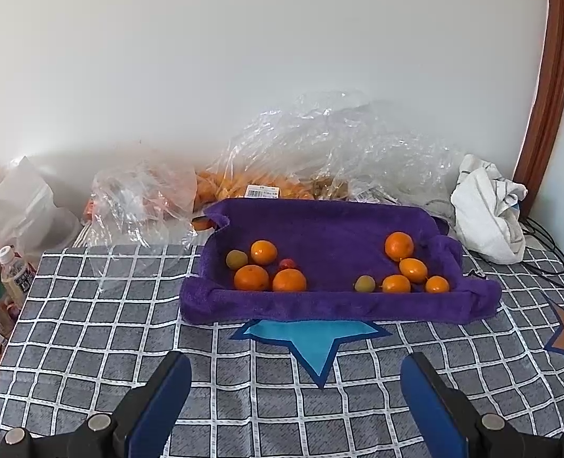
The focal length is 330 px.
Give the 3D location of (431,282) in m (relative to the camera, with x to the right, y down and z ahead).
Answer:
(0.192, 0.064, 0.382)

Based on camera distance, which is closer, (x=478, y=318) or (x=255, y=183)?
(x=478, y=318)

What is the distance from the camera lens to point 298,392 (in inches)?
10.98

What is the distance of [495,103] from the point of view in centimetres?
57.4

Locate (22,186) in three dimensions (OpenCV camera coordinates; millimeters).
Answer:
(-471, -95, 450)

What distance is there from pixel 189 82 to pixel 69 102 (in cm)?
25.7

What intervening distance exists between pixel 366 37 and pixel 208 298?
518 millimetres

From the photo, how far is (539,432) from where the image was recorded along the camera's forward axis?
211 mm

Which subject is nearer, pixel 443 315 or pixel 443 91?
pixel 443 315

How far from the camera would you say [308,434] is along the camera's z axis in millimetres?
243

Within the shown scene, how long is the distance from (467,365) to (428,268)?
0.165 m

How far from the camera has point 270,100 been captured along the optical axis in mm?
568

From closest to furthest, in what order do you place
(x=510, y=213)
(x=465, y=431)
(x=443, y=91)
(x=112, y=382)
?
1. (x=465, y=431)
2. (x=112, y=382)
3. (x=510, y=213)
4. (x=443, y=91)

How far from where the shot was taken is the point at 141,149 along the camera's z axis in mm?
592

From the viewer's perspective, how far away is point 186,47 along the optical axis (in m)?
0.501

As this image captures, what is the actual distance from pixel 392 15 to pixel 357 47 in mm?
99

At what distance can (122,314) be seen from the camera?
0.352 m

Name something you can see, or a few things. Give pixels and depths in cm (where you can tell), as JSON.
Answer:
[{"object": "small bottle", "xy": [15, 271]}, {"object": "blue star", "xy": [315, 334], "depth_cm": 34.3}]
